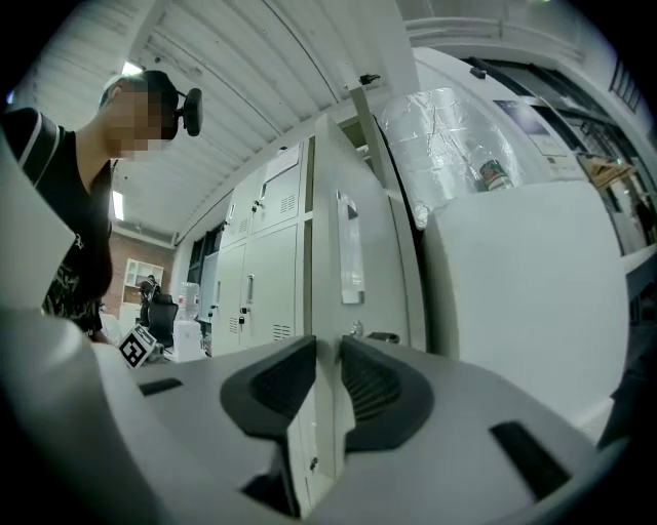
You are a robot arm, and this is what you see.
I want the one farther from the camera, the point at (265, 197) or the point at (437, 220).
The point at (265, 197).
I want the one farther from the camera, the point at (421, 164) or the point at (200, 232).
The point at (200, 232).
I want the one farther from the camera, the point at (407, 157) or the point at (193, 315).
The point at (193, 315).
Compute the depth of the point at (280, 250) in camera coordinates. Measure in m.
0.507 m.
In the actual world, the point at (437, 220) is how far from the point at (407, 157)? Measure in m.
0.310 m.
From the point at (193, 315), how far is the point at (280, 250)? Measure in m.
1.912 m.
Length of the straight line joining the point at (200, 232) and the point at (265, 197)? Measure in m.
3.477 m.
